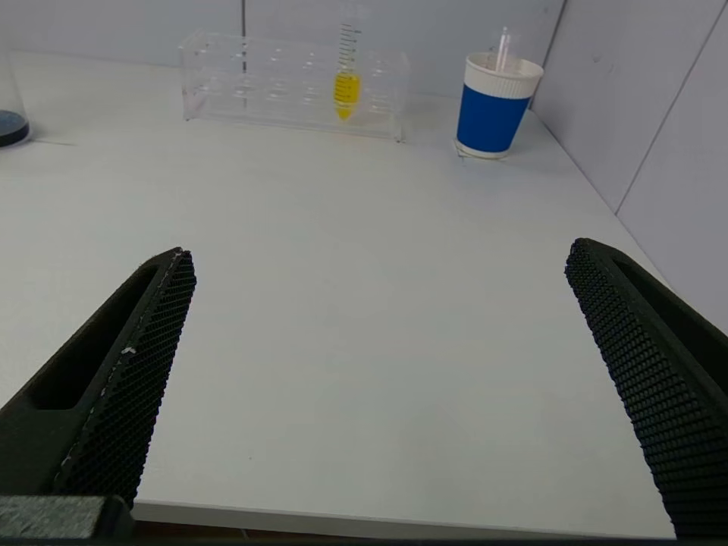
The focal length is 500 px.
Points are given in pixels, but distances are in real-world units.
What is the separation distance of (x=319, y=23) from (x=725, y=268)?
524mm

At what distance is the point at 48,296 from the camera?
0.955 ft

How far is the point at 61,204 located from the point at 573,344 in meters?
0.383

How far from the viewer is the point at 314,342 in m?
0.291

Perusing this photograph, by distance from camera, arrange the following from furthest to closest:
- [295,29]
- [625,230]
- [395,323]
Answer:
[295,29] > [625,230] > [395,323]

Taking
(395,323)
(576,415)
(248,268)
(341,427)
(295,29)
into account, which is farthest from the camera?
(295,29)

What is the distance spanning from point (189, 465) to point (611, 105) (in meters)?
0.498

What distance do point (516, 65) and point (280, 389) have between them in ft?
1.434

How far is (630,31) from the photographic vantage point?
0.482 metres

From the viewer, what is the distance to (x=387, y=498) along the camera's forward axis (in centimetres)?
21.9

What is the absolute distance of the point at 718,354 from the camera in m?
0.090

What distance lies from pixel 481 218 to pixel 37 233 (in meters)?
0.346

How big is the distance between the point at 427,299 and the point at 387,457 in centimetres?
12.6

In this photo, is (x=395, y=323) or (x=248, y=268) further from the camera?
(x=248, y=268)

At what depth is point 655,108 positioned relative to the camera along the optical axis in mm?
434

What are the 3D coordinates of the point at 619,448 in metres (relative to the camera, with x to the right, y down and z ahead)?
(0.132, 0.091, 0.259)

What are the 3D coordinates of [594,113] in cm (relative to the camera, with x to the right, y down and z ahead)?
(24.2, -16.8, 53.0)

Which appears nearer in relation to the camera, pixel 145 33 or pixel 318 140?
pixel 318 140

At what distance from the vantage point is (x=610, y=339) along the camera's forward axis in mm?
109

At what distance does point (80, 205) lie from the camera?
0.372 meters

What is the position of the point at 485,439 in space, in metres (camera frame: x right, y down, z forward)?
(0.061, 0.085, 0.252)

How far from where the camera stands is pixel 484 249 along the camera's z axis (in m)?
0.394

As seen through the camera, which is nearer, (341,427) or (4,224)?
(341,427)
